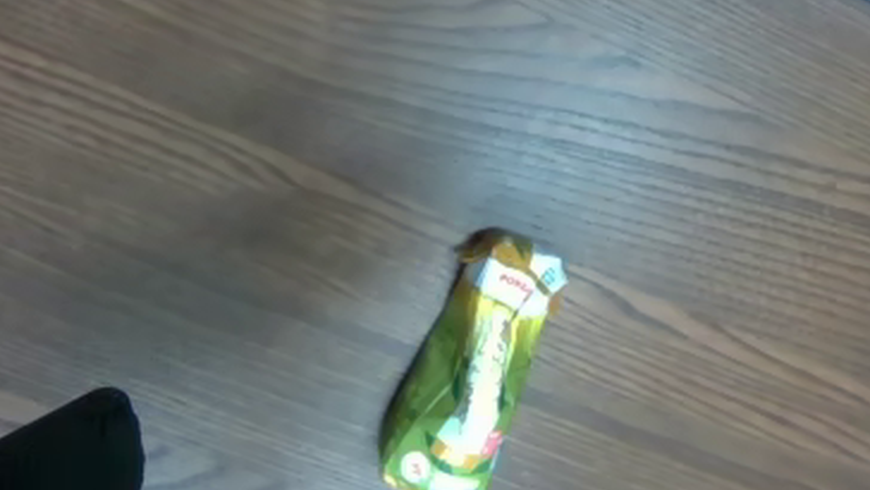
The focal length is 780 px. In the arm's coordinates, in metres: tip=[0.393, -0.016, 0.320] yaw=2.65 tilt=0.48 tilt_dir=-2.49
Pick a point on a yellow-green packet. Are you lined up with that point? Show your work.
Yellow-green packet: at (464, 383)
Where the gripper would land: (404, 212)
Gap right in the picture ≈ 0.027 m
Gap up in the picture ≈ -0.080 m
Picture right, in the arm's axes = (cos(yaw), sin(yaw)) = (cos(2.65), sin(2.65)) = (-0.882, 0.472)
Picture up, in the arm's axes = (-sin(yaw), cos(yaw)) = (-0.472, -0.882)
Move = gap right * picture right + gap up * picture up = 0.027 * (-0.882, 0.472) + (-0.080) * (-0.472, -0.882) = (0.014, 0.083) m
Target = tip + move = (0.393, -0.016) + (0.014, 0.083) = (0.407, 0.067) m
Length of the move = sqrt(0.014^2 + 0.083^2) = 0.084 m
Lined up (within 0.02 m)? 0.084 >= 0.02, so no
